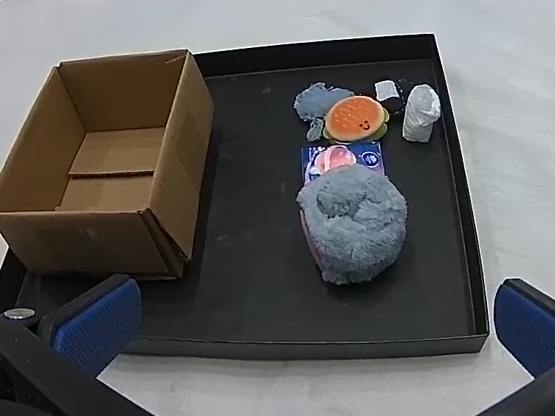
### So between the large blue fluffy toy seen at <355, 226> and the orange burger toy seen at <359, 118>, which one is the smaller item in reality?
orange burger toy

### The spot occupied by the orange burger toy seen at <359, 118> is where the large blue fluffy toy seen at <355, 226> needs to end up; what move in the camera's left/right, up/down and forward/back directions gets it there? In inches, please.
right 0.5, up 3.2, forward 4.4

